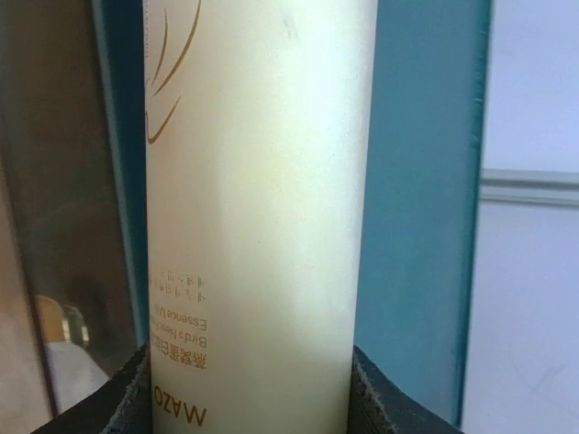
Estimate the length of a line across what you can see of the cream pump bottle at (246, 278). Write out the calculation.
True span ~ 4.0 cm
Edges: (149, 278), (358, 278)
Apparent span = 358 - 149 = 209 px
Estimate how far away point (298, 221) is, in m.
0.10
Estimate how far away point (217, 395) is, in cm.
10.8
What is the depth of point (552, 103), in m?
0.54
